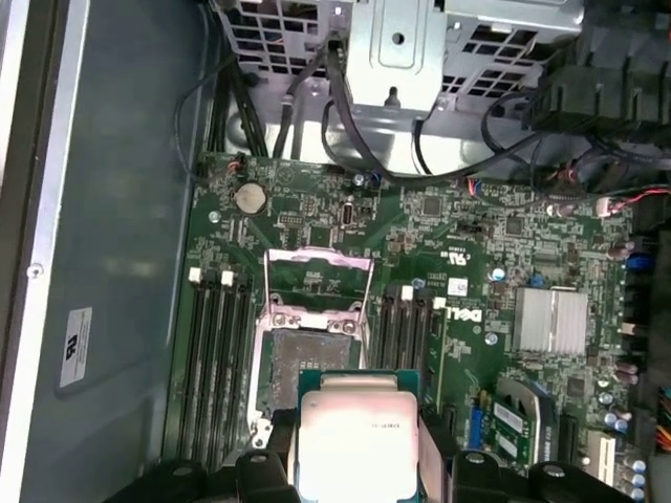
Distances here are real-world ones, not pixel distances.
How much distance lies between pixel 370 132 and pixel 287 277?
0.396 ft

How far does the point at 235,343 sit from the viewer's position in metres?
0.274

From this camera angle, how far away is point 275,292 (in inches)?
10.99

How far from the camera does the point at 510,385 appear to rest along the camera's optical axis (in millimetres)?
244

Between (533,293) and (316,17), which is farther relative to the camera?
(533,293)

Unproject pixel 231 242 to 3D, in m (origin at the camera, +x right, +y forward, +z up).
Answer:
(-0.069, 0.280, 0.009)

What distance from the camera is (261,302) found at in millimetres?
278

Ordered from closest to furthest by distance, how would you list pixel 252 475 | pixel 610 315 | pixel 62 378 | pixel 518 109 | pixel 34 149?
pixel 252 475, pixel 34 149, pixel 62 378, pixel 610 315, pixel 518 109

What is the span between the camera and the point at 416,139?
0.291 meters

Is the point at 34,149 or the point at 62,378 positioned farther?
the point at 62,378

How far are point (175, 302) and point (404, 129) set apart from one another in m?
0.200

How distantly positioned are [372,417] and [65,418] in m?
0.122

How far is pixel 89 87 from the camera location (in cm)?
15.5

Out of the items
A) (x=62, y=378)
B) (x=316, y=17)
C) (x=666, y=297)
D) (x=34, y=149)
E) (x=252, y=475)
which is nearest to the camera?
(x=252, y=475)

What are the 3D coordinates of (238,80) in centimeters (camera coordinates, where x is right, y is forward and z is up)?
(-6.6, 29.0, 12.3)

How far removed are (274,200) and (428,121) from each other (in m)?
0.127

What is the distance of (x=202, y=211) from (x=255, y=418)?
142 mm

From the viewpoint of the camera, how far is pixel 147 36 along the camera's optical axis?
0.649ft

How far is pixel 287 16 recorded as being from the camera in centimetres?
22.7

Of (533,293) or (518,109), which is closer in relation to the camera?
(533,293)

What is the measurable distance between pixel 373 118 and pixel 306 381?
0.700 feet

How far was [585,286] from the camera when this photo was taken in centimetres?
28.5

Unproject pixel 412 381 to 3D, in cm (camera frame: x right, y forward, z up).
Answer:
(3.0, 15.6, -4.7)
